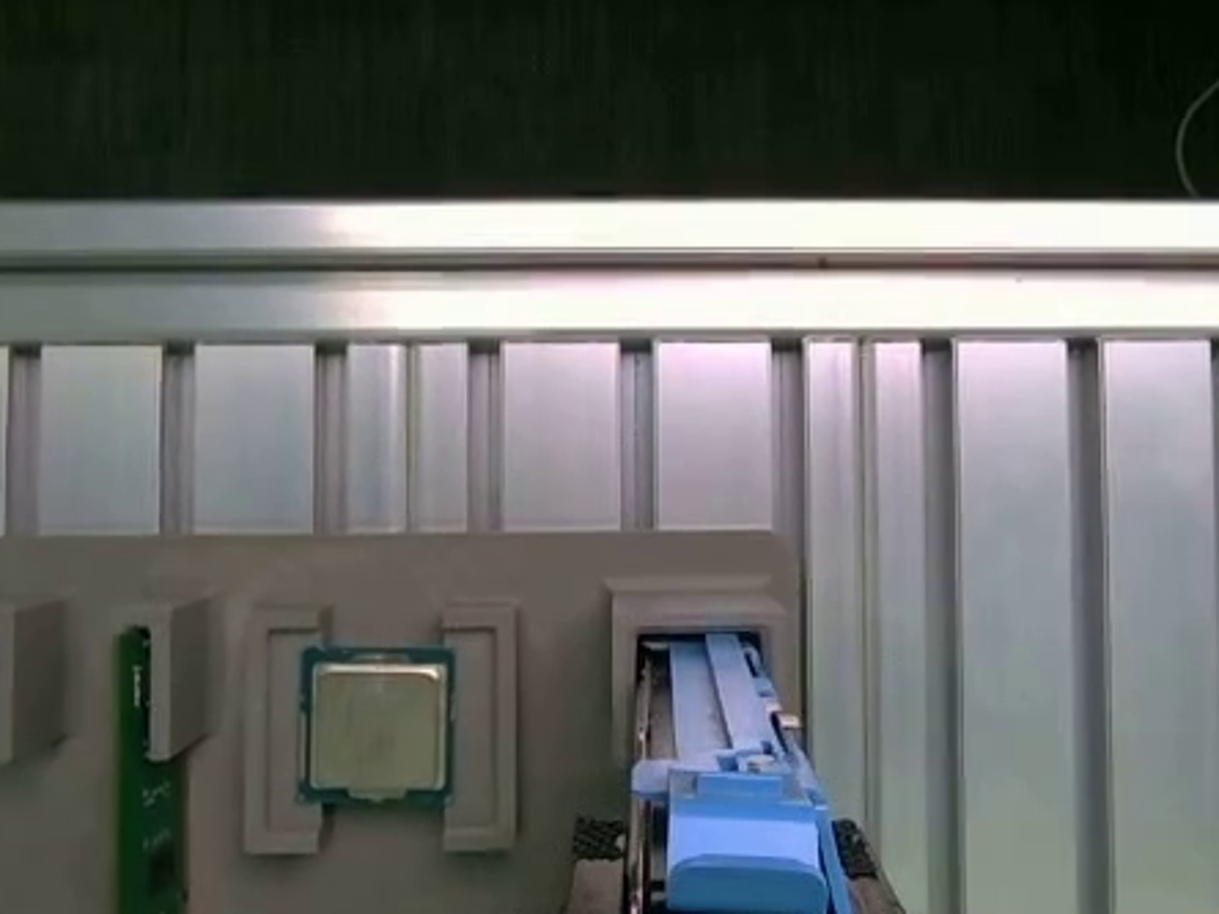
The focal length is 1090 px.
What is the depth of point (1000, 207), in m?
0.290
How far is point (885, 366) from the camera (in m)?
0.287
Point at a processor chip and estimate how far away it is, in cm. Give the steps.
Position in the image: (377, 725)
Edges: (377, 651), (377, 802)
Apparent size = 802 - 651 = 151 px
Physical size ≈ 3.6 cm
Depth = focal length * physical size / apparent size = 1090 * 3.6 / 151 = 26.0 cm
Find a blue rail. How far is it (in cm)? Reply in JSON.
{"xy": [731, 879], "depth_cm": 11.9}
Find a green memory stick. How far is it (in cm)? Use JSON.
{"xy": [130, 824], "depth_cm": 24.5}
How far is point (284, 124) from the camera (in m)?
1.105
